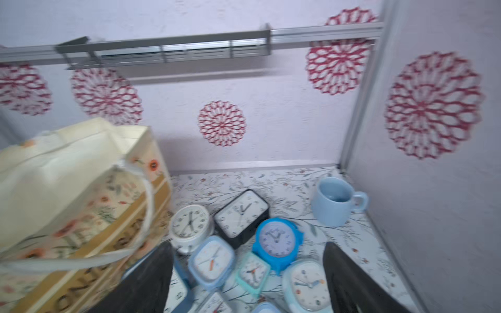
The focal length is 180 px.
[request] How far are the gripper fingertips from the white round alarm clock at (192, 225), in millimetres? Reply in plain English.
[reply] The distance from the fingertips to the white round alarm clock at (192, 225) is 399 mm.
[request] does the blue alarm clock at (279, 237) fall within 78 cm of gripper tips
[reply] Yes
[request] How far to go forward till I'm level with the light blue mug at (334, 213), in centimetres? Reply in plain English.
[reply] Along where the gripper points, the separation between its tips and the light blue mug at (334, 213) is 27.2 cm.
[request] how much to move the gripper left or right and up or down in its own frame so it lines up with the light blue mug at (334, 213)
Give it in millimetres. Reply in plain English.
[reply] The sideways and vertical offset from the gripper's axis to the light blue mug at (334, 213) is 216 mm to the right and 235 mm down.
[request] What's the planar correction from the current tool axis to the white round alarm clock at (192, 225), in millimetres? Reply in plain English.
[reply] In the gripper's own frame, pointing the fingers straight at the white round alarm clock at (192, 225) calls for a shift of 146 mm to the left and 264 mm down.
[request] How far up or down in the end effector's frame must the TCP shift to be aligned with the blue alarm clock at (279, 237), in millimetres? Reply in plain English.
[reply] The up/down move of the end effector in its own frame that lines it up with the blue alarm clock at (279, 237) is 275 mm down.
